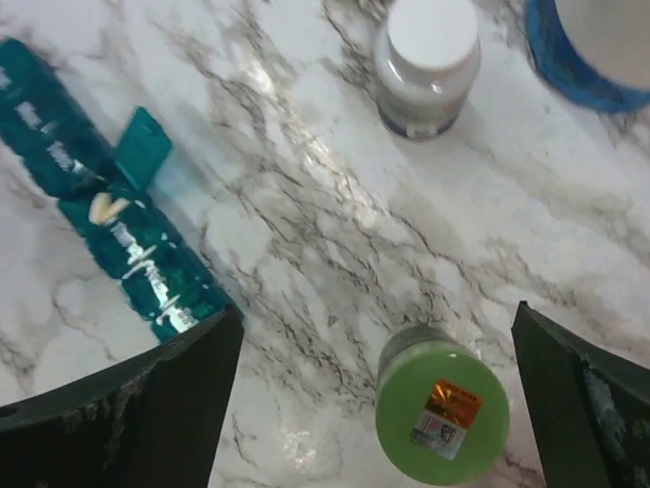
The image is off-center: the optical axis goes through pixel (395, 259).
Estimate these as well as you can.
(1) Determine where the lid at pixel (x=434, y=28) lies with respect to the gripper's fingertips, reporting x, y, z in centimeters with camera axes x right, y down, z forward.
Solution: 2.2, -11.6, 5.2
